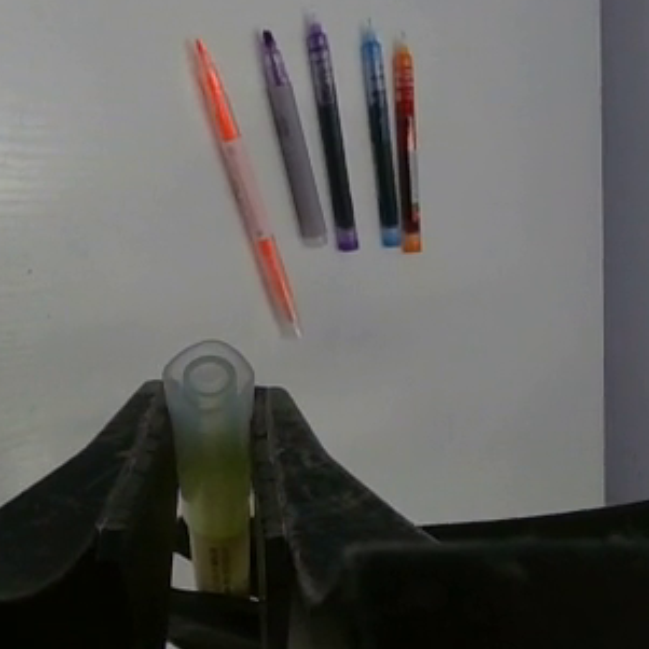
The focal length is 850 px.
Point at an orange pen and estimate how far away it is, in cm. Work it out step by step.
Position in the image: (210, 83)
Endpoints: (195, 41), (294, 335)
Size in the image = sqrt((294 - 195)**2 + (335 - 41)**2) = 310 px
Physical size ~ 14.5 cm
Distance = focal length * physical size / size in the image = 850 * 14.5 / 310 = 39.8 cm
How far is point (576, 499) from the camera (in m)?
0.664
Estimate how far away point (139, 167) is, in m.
0.342
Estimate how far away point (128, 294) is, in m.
0.341
